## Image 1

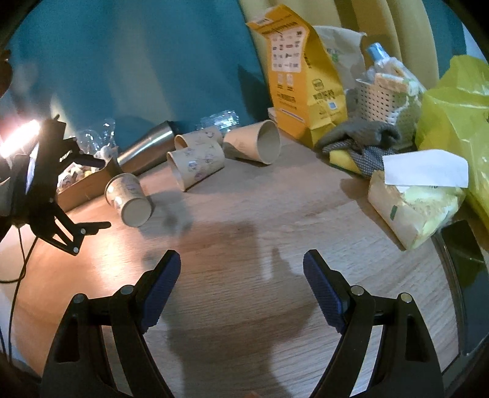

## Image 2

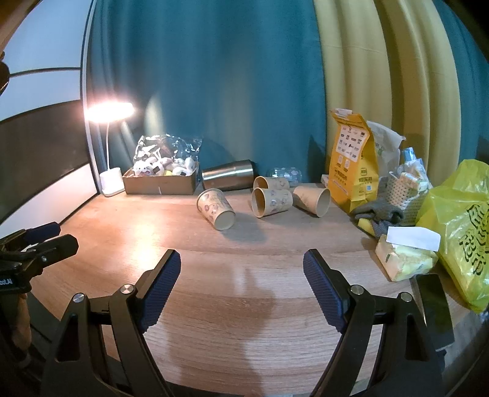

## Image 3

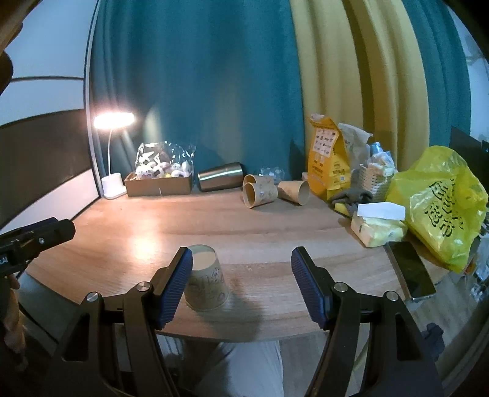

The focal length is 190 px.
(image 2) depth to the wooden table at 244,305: 9.5 inches
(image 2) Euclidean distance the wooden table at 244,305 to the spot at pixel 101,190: 26.3 inches
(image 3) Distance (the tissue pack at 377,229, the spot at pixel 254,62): 25.1 inches
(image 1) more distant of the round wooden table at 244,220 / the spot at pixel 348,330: the round wooden table at 244,220
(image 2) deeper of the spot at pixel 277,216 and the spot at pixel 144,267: the spot at pixel 277,216
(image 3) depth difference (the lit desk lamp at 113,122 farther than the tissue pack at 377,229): 7.2 inches
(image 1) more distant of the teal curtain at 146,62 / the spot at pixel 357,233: the teal curtain at 146,62
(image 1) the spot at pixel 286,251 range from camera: 7.4 inches
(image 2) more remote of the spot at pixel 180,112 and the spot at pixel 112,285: the spot at pixel 180,112
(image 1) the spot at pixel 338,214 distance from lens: 7.9 inches
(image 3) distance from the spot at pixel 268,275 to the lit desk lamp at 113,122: 26.3 inches
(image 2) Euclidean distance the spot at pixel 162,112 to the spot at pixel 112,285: 20.9 inches
